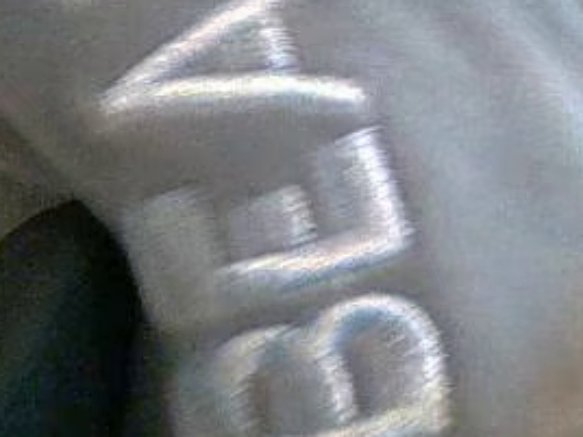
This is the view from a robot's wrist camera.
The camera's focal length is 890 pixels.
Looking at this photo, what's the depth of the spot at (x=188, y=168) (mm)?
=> 80 mm
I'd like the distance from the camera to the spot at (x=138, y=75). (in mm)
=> 80 mm
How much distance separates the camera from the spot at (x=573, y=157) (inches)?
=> 3.6 in
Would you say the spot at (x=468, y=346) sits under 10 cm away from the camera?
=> yes
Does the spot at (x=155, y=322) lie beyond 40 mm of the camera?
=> yes
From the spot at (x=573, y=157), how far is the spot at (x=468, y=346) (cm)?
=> 2.4 cm
